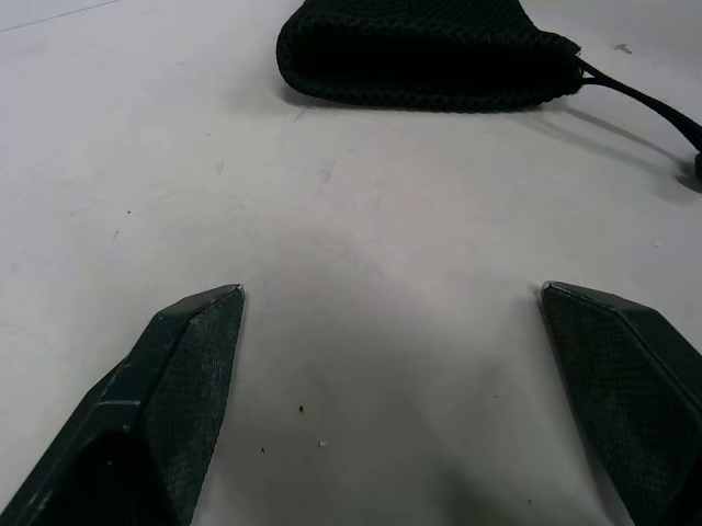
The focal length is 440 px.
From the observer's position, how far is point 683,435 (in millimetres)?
58

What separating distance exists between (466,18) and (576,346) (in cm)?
11.7

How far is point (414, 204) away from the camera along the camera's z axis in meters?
0.126

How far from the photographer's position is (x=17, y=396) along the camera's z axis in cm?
9.1

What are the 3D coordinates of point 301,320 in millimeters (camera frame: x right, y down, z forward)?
(-12, 13, 103)

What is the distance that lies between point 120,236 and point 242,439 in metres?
0.071

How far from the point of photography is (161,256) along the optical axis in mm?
115

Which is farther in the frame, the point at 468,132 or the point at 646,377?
the point at 468,132

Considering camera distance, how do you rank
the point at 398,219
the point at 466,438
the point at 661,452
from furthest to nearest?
the point at 398,219 > the point at 466,438 > the point at 661,452

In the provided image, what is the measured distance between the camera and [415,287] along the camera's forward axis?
10.7 centimetres

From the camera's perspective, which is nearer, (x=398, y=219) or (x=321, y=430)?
(x=321, y=430)

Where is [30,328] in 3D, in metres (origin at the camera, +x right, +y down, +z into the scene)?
(-0.078, 0.015, 0.102)

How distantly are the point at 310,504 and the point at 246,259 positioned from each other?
2.44 inches

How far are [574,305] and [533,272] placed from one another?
0.025m

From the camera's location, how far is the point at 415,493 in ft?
0.258

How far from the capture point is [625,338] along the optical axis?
0.069 metres

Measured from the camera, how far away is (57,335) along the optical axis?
10.0 centimetres

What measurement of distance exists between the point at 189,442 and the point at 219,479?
16 mm

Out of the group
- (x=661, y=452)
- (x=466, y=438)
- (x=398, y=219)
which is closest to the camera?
(x=661, y=452)

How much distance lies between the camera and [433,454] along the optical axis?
0.084 metres

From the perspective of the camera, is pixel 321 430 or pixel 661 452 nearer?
pixel 661 452

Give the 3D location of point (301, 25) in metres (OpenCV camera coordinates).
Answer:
(-0.016, -0.074, 0.131)

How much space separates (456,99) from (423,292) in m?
0.076
